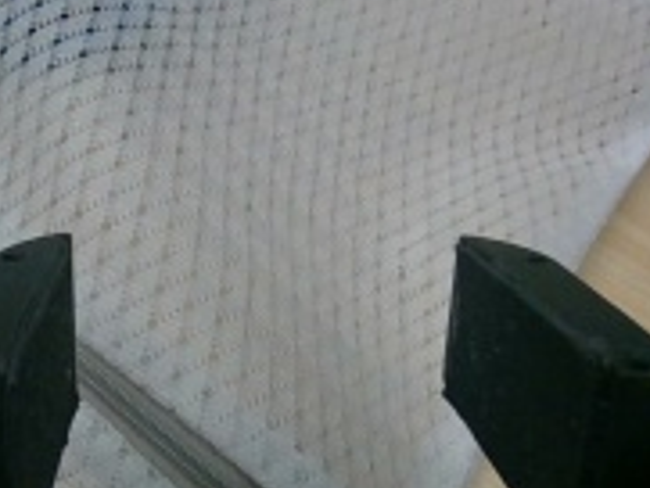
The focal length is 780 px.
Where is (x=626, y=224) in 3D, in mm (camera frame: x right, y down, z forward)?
(81, -5, 229)

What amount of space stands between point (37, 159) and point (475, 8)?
14.8 centimetres

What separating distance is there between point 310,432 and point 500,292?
91mm

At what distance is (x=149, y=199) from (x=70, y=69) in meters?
0.04

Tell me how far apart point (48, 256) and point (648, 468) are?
0.07m

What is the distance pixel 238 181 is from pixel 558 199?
8.9 cm

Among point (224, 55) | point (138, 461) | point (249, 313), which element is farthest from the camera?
point (224, 55)

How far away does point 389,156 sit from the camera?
0.23 metres

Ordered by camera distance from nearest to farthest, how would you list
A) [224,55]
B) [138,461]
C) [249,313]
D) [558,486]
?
[558,486] → [138,461] → [249,313] → [224,55]

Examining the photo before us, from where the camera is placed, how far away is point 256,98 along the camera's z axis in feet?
0.71

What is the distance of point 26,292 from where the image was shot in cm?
8.0

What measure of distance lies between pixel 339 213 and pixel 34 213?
8.0cm

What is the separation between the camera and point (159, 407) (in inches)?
6.64

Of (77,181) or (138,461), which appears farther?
(77,181)

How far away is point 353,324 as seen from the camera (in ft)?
0.64

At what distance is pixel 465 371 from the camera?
10.3 cm

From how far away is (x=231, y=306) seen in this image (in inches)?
7.44

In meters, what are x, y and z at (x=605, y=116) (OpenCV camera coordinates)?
(0.082, -0.038, 0.250)

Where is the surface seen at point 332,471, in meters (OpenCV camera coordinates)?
(0.001, 0.049, 0.169)

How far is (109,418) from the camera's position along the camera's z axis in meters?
0.17

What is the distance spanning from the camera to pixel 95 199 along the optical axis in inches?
7.58

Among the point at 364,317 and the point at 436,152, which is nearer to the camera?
the point at 364,317
